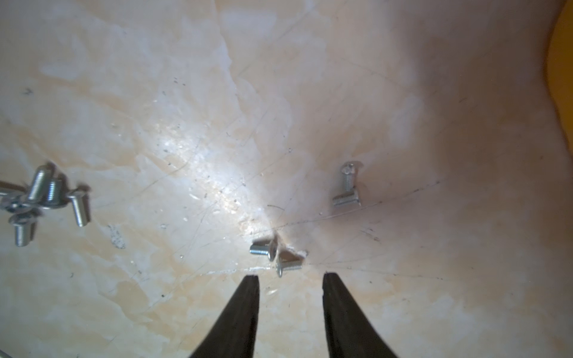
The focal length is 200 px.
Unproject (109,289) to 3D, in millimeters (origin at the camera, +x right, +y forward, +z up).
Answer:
(-127, 144, -76)

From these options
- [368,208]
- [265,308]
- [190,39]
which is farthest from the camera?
[265,308]

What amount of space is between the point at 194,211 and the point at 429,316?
0.18 metres

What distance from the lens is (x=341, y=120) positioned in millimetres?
110

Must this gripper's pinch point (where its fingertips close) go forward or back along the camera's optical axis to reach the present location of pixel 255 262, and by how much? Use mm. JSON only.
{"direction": "forward", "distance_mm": 42}

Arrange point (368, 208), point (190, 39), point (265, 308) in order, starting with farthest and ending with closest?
point (265, 308)
point (368, 208)
point (190, 39)

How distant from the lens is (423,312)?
15.0 cm

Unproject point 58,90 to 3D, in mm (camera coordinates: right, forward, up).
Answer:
(-121, 106, 42)

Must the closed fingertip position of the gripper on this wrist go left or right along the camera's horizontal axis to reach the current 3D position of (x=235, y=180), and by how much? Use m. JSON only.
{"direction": "left", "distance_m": 0.032}

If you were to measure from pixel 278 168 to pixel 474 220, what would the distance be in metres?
0.13

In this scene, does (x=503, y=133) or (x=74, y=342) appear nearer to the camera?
(x=503, y=133)

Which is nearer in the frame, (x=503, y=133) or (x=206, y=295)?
(x=503, y=133)

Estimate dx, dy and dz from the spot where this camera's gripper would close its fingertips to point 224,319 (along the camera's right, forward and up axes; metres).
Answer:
(-0.022, -0.027, 0.005)

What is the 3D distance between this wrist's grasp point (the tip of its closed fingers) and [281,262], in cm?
4.2

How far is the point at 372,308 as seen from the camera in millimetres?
149

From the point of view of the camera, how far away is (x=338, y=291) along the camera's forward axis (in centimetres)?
8.3

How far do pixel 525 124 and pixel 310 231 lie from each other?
13.2cm

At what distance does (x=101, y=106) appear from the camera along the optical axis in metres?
0.11

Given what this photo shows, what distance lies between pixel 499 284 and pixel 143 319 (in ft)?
0.86

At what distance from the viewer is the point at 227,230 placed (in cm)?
13.0

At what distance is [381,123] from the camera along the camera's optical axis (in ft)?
0.36

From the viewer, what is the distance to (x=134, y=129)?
0.11 meters

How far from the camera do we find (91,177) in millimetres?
119

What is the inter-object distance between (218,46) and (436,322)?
228mm

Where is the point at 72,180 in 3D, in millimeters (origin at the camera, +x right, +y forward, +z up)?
(-128, 120, -2)

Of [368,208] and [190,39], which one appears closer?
[190,39]

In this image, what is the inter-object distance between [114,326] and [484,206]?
27.3 centimetres
